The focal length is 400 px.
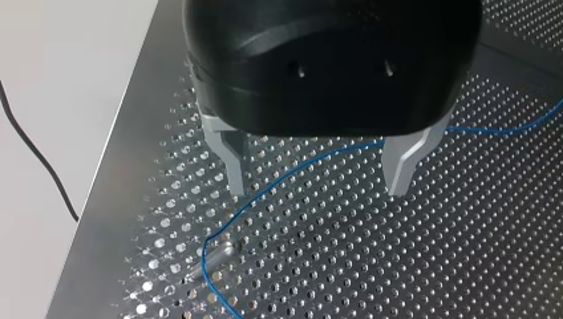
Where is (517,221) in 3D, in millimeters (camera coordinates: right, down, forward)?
(318, 68, 558)

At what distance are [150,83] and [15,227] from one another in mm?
189

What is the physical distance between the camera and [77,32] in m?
0.425

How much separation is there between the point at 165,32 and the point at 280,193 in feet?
0.738

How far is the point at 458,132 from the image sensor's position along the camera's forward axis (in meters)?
0.572

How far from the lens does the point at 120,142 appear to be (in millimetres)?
402

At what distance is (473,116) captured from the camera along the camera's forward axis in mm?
593

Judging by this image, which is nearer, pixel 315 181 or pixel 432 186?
pixel 315 181

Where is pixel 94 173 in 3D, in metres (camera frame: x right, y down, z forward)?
(-0.181, 0.001, 0.384)

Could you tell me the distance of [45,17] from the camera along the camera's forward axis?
0.418m

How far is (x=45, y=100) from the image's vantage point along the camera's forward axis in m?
0.391

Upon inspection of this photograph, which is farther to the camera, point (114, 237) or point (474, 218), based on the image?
point (474, 218)

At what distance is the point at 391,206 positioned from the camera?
19.29 inches

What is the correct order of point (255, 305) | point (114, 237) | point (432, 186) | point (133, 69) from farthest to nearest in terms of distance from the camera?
point (432, 186), point (133, 69), point (255, 305), point (114, 237)

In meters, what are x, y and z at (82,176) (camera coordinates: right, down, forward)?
(-0.191, 0.004, 0.380)

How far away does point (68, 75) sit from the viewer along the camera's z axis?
0.406 m

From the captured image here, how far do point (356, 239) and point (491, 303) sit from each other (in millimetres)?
194

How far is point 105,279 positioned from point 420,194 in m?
0.370

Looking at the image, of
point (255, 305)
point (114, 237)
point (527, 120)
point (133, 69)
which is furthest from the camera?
point (527, 120)

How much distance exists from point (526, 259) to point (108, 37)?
1.921ft

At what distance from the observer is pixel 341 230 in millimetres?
456

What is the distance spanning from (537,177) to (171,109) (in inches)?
20.71

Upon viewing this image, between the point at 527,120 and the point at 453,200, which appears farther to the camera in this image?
the point at 527,120
